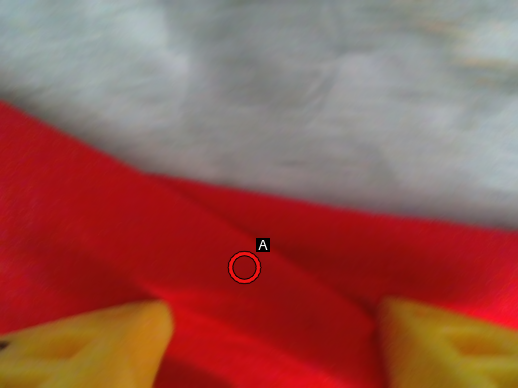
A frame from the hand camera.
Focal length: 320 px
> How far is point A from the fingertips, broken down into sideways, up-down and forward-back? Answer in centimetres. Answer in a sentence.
The fingertips need to go 0.6 centimeters left, 2.1 centimeters up and 0.5 centimeters back.
